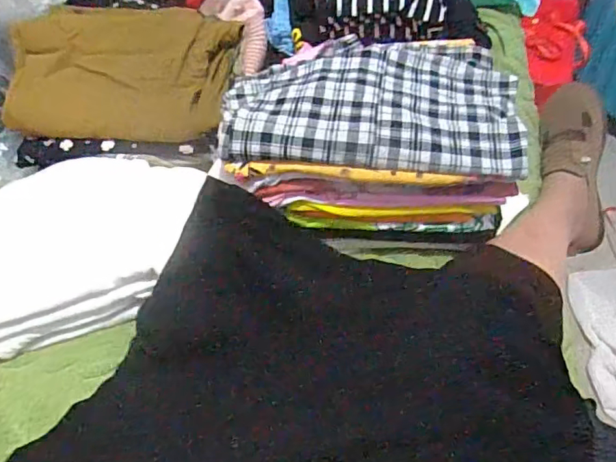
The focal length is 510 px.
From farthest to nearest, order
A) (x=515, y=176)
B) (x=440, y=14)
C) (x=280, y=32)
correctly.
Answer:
(x=280, y=32) > (x=440, y=14) > (x=515, y=176)

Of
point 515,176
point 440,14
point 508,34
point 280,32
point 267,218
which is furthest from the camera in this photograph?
point 508,34

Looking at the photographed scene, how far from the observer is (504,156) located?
0.478m

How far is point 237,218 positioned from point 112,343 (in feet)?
0.600

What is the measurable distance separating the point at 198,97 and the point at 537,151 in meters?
0.449

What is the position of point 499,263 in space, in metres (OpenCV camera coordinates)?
(0.198, 0.034, 0.527)

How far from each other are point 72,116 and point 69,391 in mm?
315

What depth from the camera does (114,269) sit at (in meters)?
0.540

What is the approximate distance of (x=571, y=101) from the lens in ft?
2.234

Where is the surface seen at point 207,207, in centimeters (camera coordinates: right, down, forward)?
(-9.9, -2.3, 51.2)

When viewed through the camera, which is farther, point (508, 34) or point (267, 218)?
point (508, 34)

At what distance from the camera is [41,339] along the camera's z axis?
53.9cm

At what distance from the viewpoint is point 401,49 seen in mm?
569

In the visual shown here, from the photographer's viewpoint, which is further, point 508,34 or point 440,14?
point 508,34

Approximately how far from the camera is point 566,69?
1044 millimetres

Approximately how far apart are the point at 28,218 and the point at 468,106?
50.3 cm

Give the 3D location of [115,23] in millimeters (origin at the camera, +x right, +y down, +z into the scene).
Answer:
(-222, -240, 599)

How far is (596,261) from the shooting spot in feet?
3.495

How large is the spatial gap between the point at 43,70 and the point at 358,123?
381 millimetres

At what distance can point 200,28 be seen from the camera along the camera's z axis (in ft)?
1.975

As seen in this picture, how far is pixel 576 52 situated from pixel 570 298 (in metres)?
0.524

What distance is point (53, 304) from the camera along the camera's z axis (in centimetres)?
52.2
